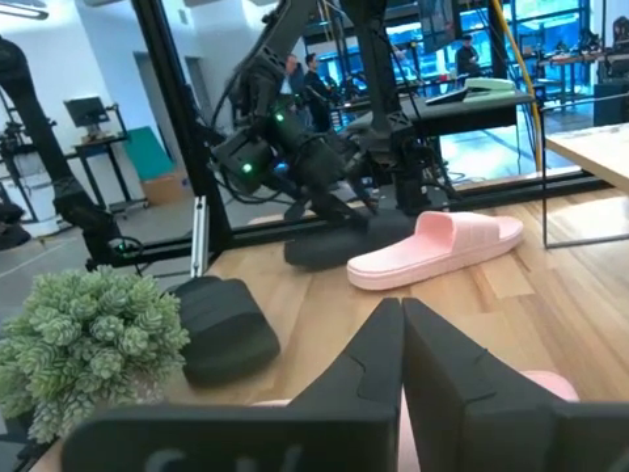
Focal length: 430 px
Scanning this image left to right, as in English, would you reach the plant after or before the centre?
before
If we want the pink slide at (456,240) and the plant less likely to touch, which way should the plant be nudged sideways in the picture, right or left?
left
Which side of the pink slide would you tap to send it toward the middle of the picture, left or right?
right
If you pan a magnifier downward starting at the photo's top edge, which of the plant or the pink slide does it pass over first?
the pink slide
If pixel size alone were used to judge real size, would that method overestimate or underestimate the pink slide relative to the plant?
underestimate
